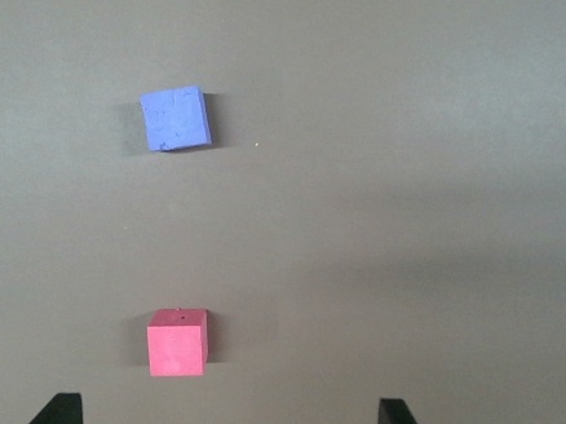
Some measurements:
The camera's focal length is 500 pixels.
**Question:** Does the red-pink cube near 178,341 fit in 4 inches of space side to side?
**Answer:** yes

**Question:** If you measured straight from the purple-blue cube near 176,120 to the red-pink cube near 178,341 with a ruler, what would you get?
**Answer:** Going straight from the purple-blue cube near 176,120 to the red-pink cube near 178,341 covers 9.5 inches.

